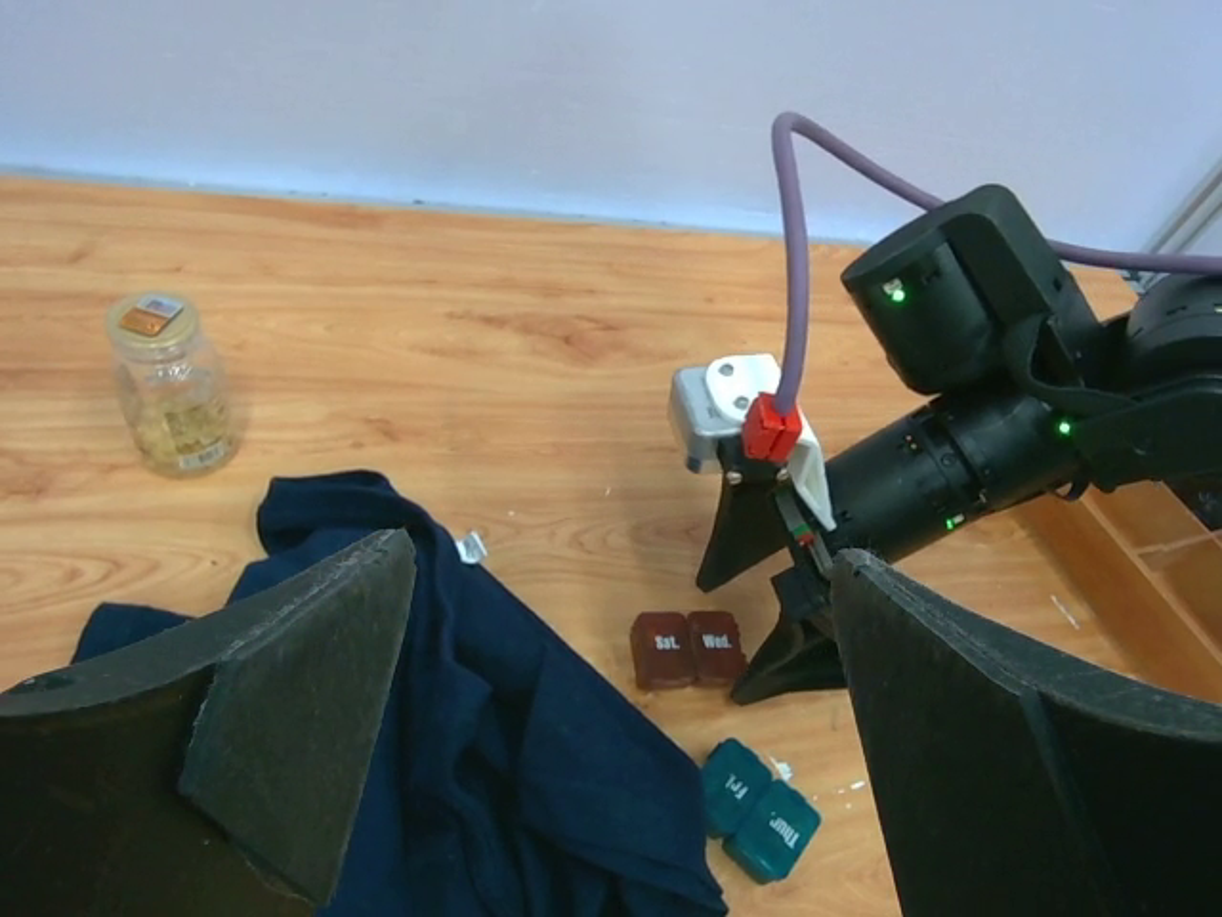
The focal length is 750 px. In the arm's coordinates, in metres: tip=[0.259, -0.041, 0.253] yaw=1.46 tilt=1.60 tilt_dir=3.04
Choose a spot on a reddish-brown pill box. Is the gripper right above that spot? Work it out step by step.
Reddish-brown pill box: at (663, 660)
Going straight down, the gripper lands at: (510, 841)
Gap right in the image ~ 0.070 m
Gap up in the image ~ 0.098 m
Image right, in the arm's axes = (cos(yaw), sin(yaw)) = (cos(1.46), sin(1.46)) = (0.111, 0.994)
Image up, in the arm's axes = (-sin(yaw), cos(yaw)) = (-0.994, 0.111)
Move = gap right * image right + gap up * image up = 0.070 * (0.111, 0.994) + 0.098 * (-0.994, 0.111) = (-0.090, 0.080) m
New position = tip + move = (0.259, -0.041) + (-0.090, 0.080) = (0.169, 0.039) m
Length of the move = sqrt((-0.090)**2 + 0.080**2) = 0.120 m
Lined up (within 0.02 m)? 0.120 >= 0.02, so no
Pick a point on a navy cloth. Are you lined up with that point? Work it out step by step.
Navy cloth: at (524, 791)
Going straight down, the gripper lands at: (510, 841)
Gap right in the image ~ 0.002 m
Gap up in the image ~ 0.017 m
Image right, in the arm's axes = (cos(yaw), sin(yaw)) = (cos(1.46), sin(1.46)) = (0.111, 0.994)
Image up, in the arm's axes = (-sin(yaw), cos(yaw)) = (-0.994, 0.111)
Move = gap right * image right + gap up * image up = 0.002 * (0.111, 0.994) + 0.017 * (-0.994, 0.111) = (-0.017, 0.004) m
New position = tip + move = (0.259, -0.041) + (-0.017, 0.004) = (0.242, -0.037) m
Length of the move = sqrt((-0.017)**2 + 0.004**2) = 0.017 m
Lined up (within 0.02 m)? 0.017 < 0.02, so yes
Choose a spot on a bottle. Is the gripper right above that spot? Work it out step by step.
Bottle: at (167, 367)
Going straight down, the gripper lands at: (510, 841)
Gap right in the image ~ -0.197 m
Gap up in the image ~ 0.186 m
Image right, in the arm's axes = (cos(yaw), sin(yaw)) = (cos(1.46), sin(1.46)) = (0.111, 0.994)
Image up, in the arm's axes = (-sin(yaw), cos(yaw)) = (-0.994, 0.111)
Move = gap right * image right + gap up * image up = -0.197 * (0.111, 0.994) + 0.186 * (-0.994, 0.111) = (-0.207, -0.175) m
New position = tip + move = (0.259, -0.041) + (-0.207, -0.175) = (0.052, -0.216) m
Length of the move = sqrt((-0.207)**2 + (-0.175)**2) = 0.271 m
Lined up (within 0.02 m)? 0.271 >= 0.02, so no
